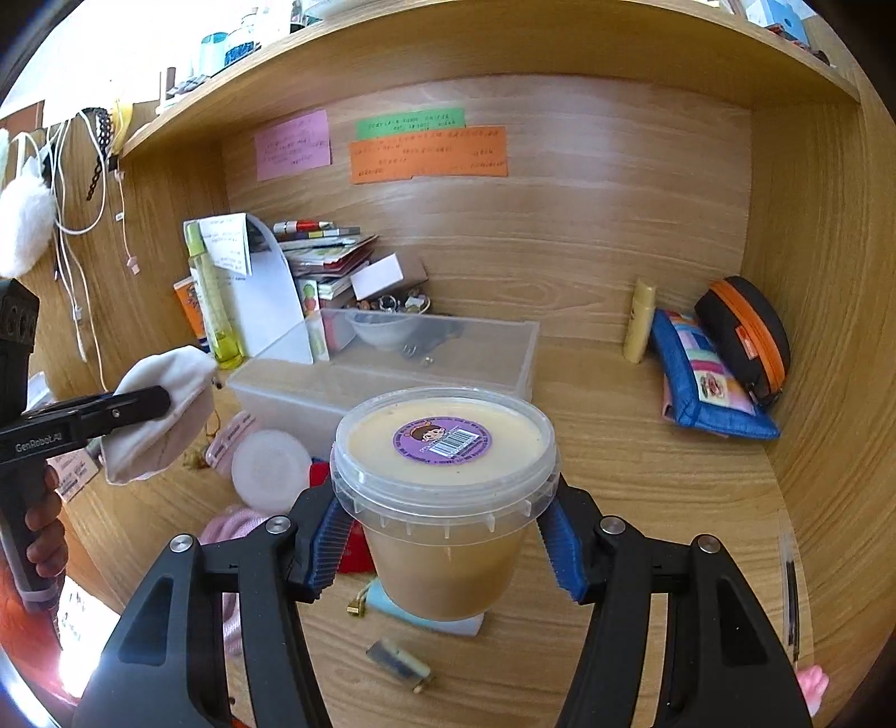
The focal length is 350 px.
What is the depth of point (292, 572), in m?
0.06
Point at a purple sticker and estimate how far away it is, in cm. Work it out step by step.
Pixel: (434, 441)
Edge pixels: (393, 440), (490, 440)
Size in pixels = 490 - 393 = 97 px
Physical size ≈ 2.7 cm
Distance from the camera = focal length * physical size / size in pixels = 350 * 2.7 / 97 = 9.7 cm
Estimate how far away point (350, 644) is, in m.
0.16
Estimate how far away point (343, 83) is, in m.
0.27
